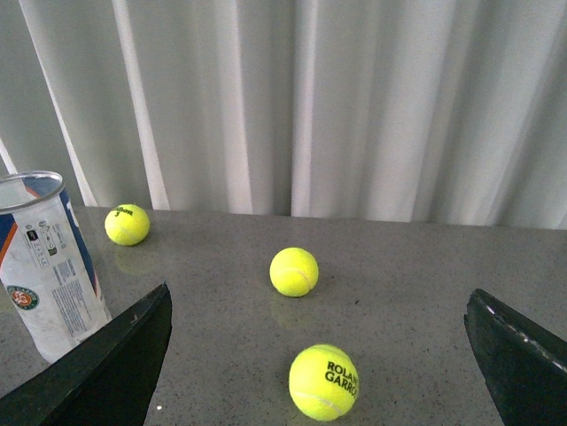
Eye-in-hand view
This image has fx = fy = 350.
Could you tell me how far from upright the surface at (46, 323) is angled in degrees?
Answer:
9
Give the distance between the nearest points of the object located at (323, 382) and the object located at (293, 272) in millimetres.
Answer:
126
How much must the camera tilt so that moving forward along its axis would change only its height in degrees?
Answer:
61
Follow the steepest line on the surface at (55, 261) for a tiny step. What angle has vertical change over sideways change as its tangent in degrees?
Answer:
89
